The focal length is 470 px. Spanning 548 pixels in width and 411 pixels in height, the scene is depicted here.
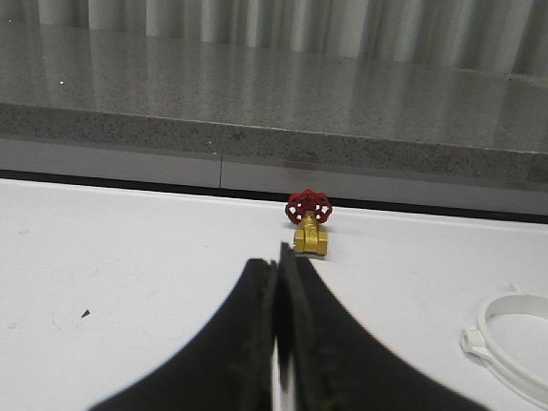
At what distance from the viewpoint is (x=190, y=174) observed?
0.59m

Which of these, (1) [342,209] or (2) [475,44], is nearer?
(1) [342,209]

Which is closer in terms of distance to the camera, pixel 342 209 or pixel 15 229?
pixel 15 229

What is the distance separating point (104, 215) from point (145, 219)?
45 mm

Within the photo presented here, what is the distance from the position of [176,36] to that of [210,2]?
0.12 m

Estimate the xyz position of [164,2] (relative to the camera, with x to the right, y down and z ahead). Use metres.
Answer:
(-0.245, -0.453, 1.029)

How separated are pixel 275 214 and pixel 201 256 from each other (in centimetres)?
12.7

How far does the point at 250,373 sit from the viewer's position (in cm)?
7.2

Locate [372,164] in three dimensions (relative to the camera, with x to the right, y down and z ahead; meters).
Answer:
(0.119, -0.050, 0.566)

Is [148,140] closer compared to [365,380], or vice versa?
[365,380]

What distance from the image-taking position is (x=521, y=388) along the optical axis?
0.35m

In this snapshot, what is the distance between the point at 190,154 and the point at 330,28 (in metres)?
0.65

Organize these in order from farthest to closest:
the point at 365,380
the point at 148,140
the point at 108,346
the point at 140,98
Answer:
the point at 140,98, the point at 148,140, the point at 108,346, the point at 365,380

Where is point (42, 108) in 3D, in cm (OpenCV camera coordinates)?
(-26.8, -11.3, 54.1)

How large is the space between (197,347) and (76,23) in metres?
1.19

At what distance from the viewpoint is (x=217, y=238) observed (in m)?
0.50

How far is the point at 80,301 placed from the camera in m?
0.40

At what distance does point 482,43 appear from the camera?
1.09m

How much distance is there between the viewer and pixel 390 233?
54.8 cm

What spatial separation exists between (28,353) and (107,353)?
0.06 m

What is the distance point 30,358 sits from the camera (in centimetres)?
34.0

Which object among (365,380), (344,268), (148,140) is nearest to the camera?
(365,380)

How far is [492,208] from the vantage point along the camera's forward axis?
1.998ft
